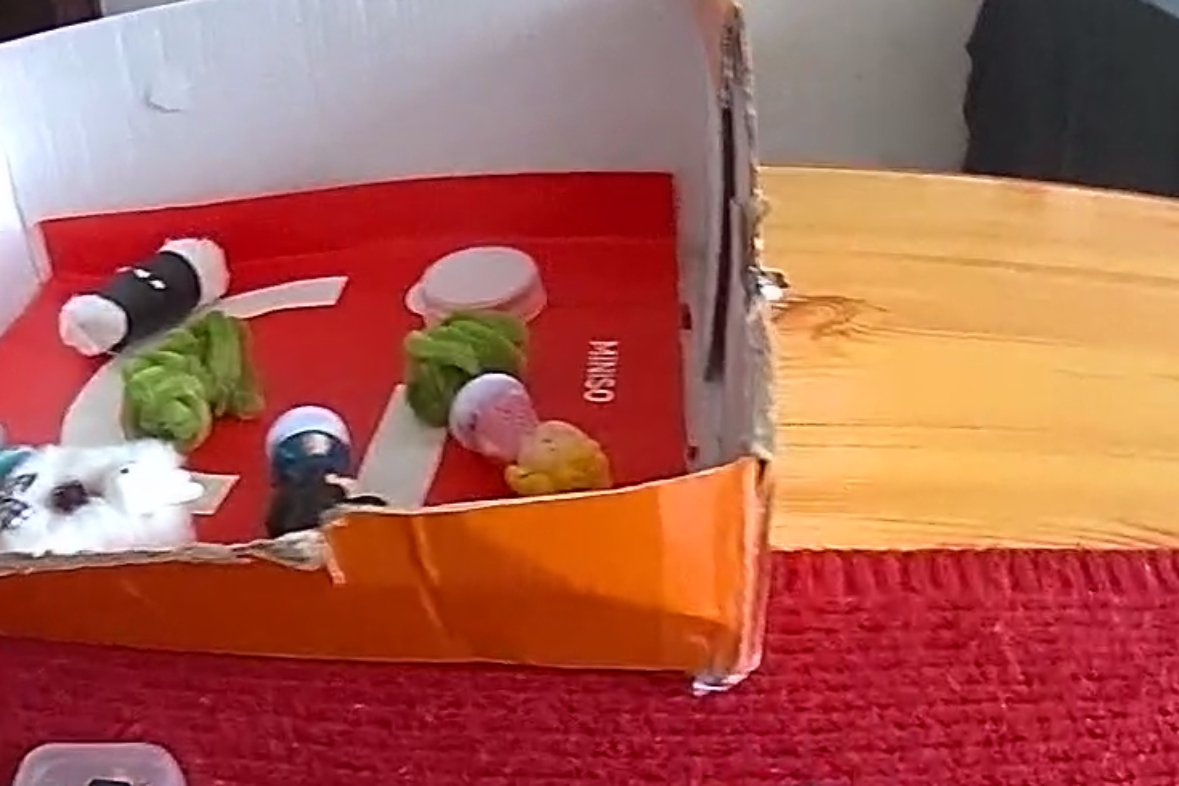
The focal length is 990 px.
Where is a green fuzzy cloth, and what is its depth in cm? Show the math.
Pixel: (194, 380)
Edges: (123, 424), (248, 352)
Size in the image = √((248 − 123)² + (424 − 352)²) = 144 px
Physical size ≈ 4.1 cm
Distance = focal length × physical size ÷ size in the image = 990 × 4.1 ÷ 144 = 28.2 cm
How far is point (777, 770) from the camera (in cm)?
17.6
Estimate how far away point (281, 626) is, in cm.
19.2
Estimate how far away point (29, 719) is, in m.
0.21
